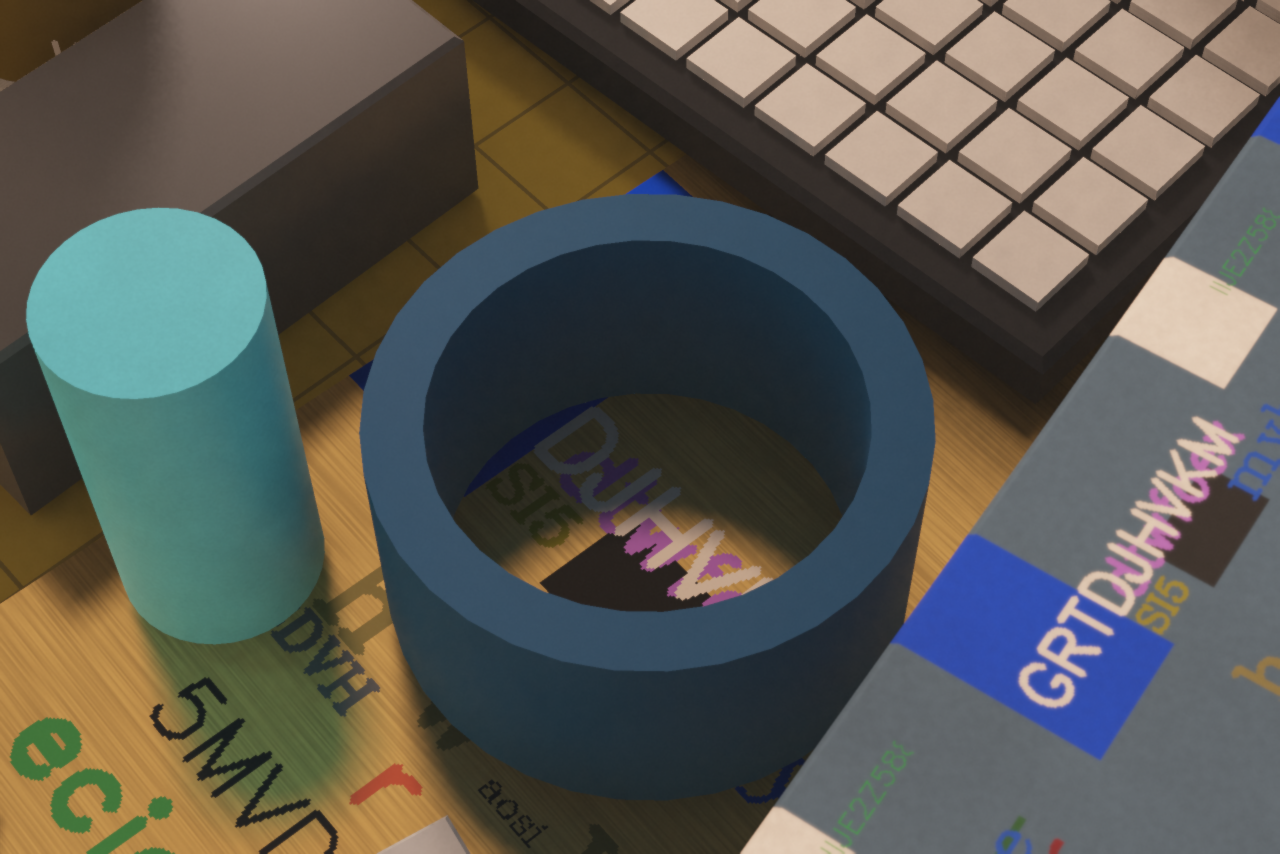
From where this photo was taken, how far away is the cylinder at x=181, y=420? I'd estimate 0.366 meters.
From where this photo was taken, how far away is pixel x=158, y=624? I'd estimate 0.425 meters.
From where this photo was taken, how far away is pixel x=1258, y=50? I'd estimate 0.482 meters.
